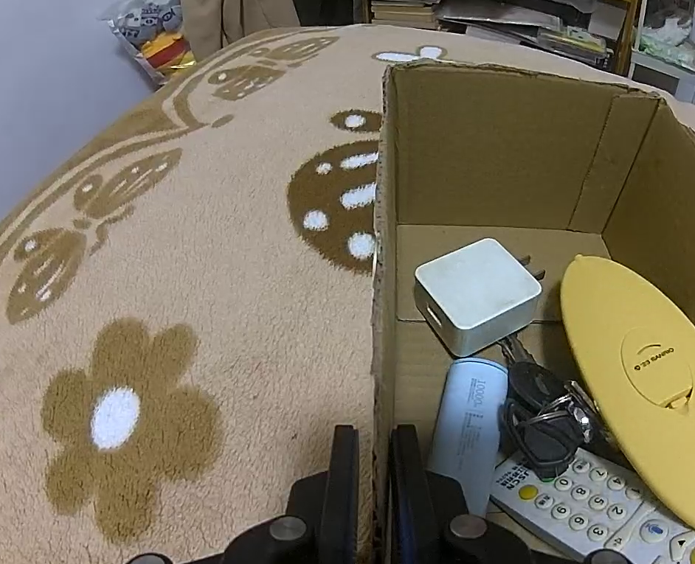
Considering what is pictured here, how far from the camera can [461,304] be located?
0.658ft

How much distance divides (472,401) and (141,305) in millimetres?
193

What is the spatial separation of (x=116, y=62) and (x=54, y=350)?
1112 millimetres

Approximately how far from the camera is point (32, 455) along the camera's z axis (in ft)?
0.64

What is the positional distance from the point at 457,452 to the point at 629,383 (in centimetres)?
7.1

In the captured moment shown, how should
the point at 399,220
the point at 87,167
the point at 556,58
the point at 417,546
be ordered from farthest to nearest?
the point at 556,58, the point at 87,167, the point at 399,220, the point at 417,546

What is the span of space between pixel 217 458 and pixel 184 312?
8.9 cm

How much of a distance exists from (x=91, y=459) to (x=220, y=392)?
0.260 feet

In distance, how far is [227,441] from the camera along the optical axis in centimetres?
19.3

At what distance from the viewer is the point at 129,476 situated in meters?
0.18

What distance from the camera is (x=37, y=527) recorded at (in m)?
0.17

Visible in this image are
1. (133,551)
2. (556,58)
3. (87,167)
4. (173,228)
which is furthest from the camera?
(556,58)

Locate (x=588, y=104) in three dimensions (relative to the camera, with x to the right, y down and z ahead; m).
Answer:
(0.114, -0.089, 0.186)

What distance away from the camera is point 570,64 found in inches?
17.26

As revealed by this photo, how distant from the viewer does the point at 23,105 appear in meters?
0.84

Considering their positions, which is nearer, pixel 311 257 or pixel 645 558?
pixel 645 558

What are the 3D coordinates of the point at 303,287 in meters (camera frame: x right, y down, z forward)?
(-0.024, 0.003, 0.246)

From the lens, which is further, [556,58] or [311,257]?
[556,58]

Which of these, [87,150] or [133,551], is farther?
[87,150]

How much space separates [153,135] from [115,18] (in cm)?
85.9

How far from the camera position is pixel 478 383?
0.583 feet

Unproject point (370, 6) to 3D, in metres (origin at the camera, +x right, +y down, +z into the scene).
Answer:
(0.048, -0.707, 1.010)

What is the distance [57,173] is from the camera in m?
0.39
